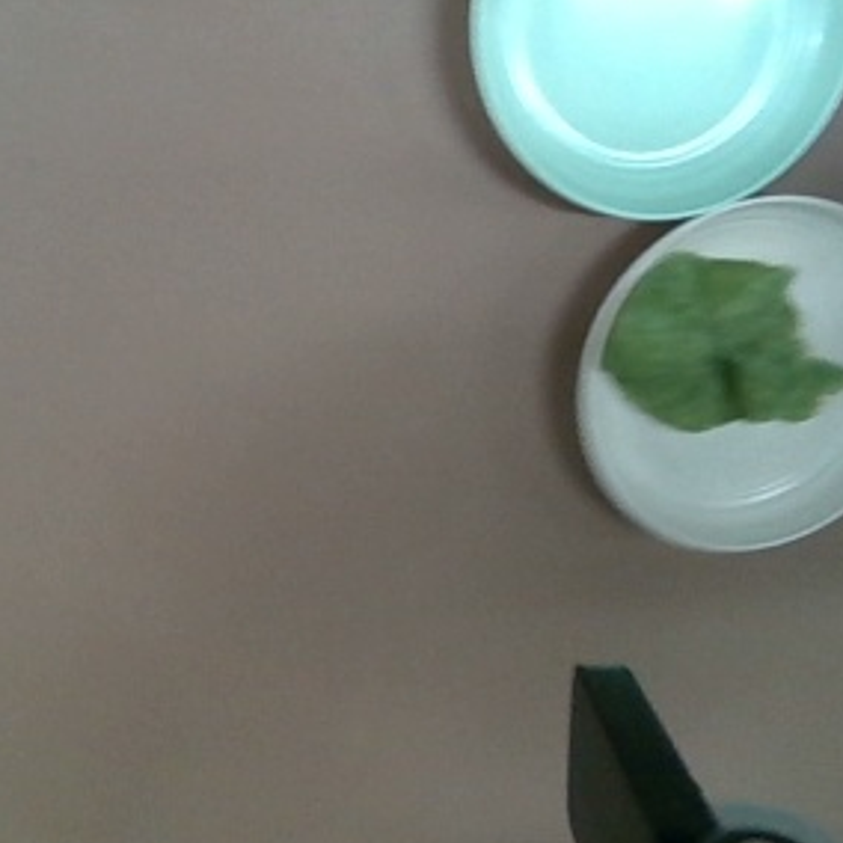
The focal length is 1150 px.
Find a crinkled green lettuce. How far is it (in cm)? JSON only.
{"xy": [707, 348], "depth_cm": 59.7}
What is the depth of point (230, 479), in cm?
60.2
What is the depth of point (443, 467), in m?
0.619
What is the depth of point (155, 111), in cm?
55.1
